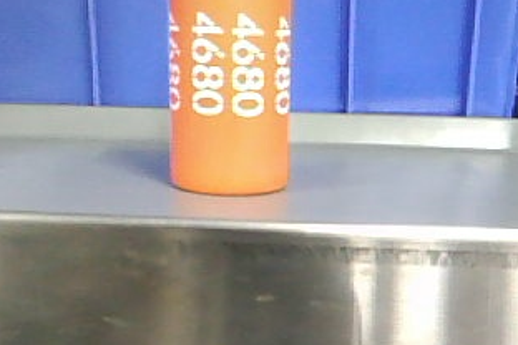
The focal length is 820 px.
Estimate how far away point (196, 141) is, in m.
0.310
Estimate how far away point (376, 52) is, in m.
0.457
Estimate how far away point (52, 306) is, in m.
0.208
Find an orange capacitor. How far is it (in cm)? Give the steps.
Position in the image: (231, 12)
Edges: (170, 80), (289, 80)
Apparent size = 289 - 170 = 119 px
Physical size ≈ 4.5 cm
Distance = focal length · physical size / apparent size = 820 · 4.5 / 119 = 31.0 cm
